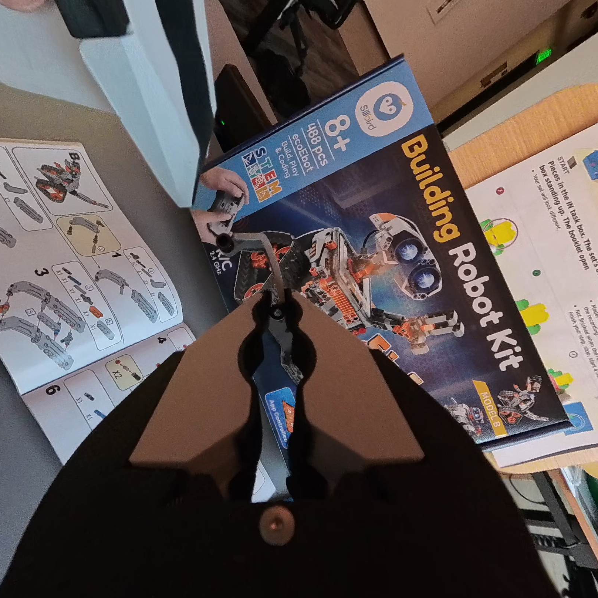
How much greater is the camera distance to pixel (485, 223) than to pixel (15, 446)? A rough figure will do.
approx. 0.15 m

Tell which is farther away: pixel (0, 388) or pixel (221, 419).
pixel (0, 388)

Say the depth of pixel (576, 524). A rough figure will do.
approx. 1.50 m

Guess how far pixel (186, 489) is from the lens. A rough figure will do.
approx. 0.06 m

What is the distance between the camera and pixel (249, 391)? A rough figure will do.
approx. 0.08 m

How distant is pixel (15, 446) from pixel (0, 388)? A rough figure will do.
approx. 0.04 m

